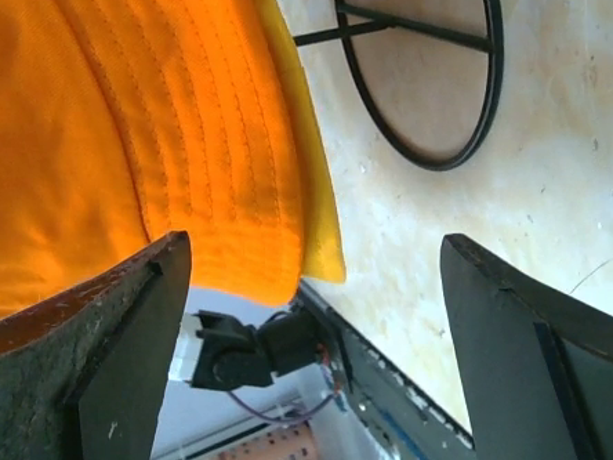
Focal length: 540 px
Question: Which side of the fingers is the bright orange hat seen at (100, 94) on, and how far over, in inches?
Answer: left: 3

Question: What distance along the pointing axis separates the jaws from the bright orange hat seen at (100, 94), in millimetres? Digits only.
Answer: 41

